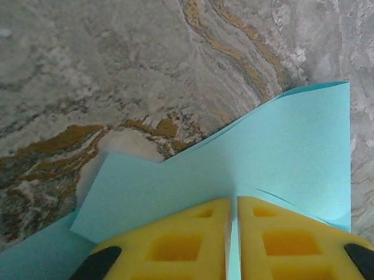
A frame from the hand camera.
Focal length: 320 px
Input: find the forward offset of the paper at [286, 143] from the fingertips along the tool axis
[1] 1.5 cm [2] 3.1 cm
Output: 1
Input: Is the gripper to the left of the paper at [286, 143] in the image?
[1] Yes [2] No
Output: 1
